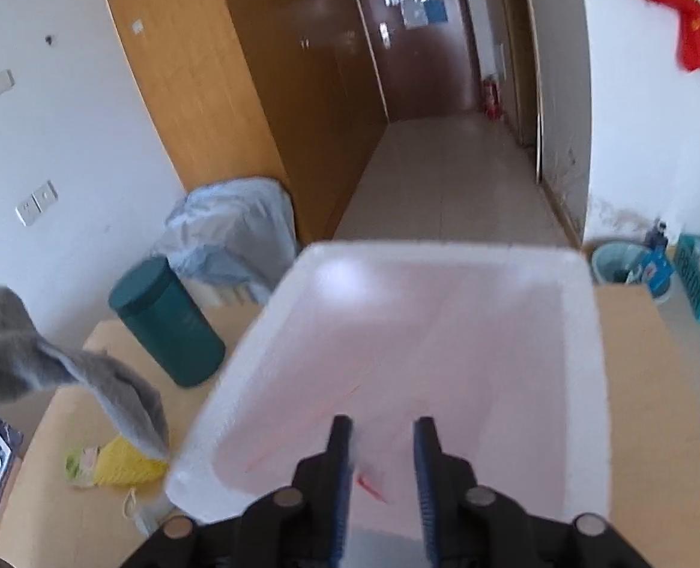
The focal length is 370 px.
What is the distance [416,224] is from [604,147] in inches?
42.26

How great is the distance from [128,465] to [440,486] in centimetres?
38.3

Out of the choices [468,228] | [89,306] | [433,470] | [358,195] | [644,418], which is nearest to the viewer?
[433,470]

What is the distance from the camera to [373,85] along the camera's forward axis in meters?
3.177

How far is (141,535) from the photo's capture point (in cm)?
26.5

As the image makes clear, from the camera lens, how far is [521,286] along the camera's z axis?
18.3 centimetres

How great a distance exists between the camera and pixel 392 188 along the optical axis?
2.367 meters

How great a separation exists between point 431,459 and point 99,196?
5.216ft

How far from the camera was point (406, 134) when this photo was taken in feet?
10.615

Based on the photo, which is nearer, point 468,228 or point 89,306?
point 89,306

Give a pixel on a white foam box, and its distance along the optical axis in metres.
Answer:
(586, 381), 0.128 metres

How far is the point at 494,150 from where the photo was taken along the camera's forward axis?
2.520 meters

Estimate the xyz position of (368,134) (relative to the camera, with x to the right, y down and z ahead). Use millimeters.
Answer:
(135, -1257, 2892)

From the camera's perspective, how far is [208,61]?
1256 mm

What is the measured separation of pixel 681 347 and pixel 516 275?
1.323 m

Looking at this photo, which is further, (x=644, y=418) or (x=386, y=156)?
(x=386, y=156)

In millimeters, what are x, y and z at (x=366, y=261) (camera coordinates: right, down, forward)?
(10, -14, 220)

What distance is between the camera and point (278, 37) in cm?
148.0
